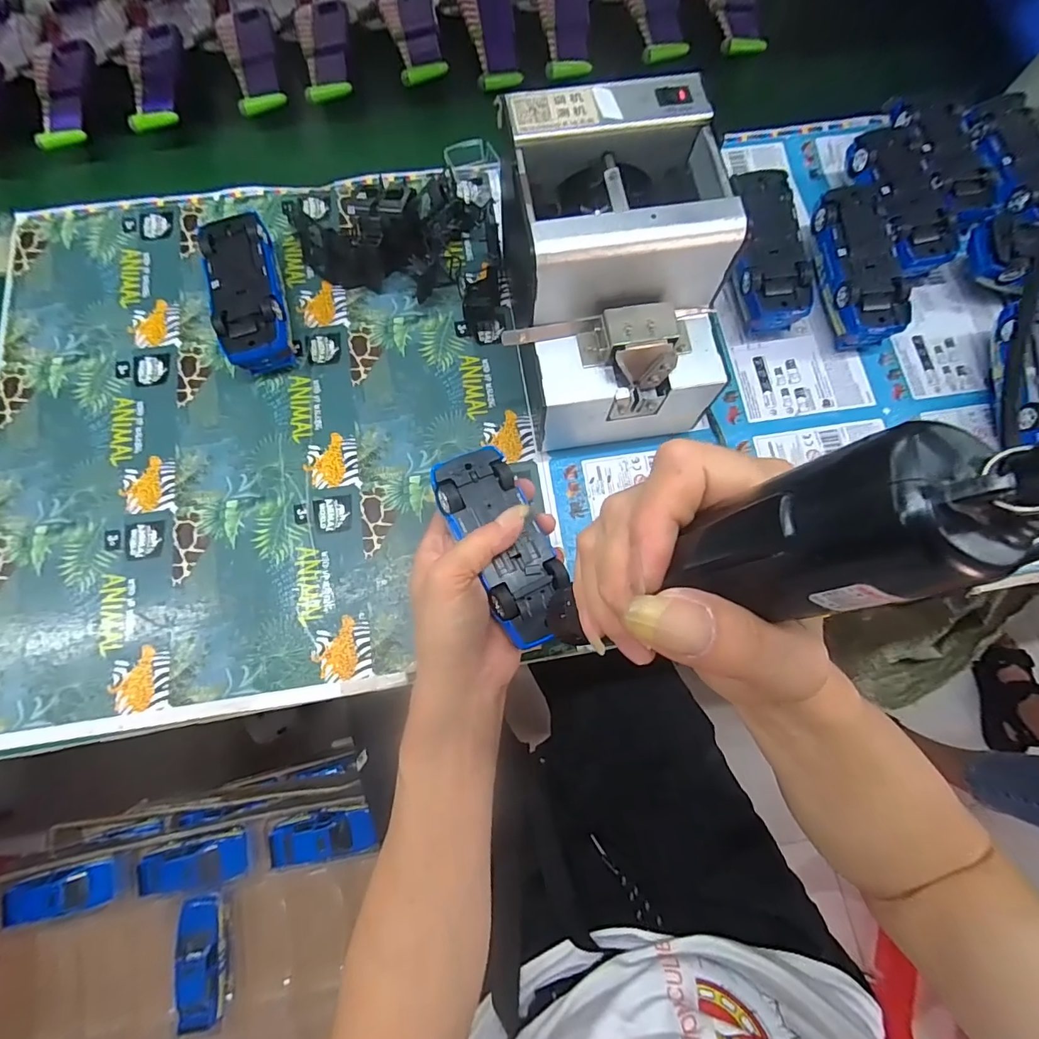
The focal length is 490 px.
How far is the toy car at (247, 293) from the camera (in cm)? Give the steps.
Endpoints: (228, 217), (265, 375)
Physical size: about 13.2 cm
Size in the image = sqrt((265 - 228)^2 + (375 - 217)^2) = 162 px
Distance from the camera = focal length * physical size / size in the image = 490 * 13.2 / 162 = 39.9 cm
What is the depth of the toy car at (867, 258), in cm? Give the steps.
Endpoints: (830, 190), (881, 343)
Physical size: about 13.4 cm
Size in the image = sqrt((881 - 830)^2 + (343 - 190)^2) = 161 px
Distance from the camera = focal length * physical size / size in the image = 490 * 13.4 / 161 = 40.8 cm
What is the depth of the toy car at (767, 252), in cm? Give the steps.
Endpoints: (743, 173), (786, 331)
Physical size: about 13.6 cm
Size in the image = sqrt((786 - 743)^2 + (331 - 173)^2) = 164 px
Distance from the camera = focal length * physical size / size in the image = 490 * 13.6 / 164 = 40.6 cm
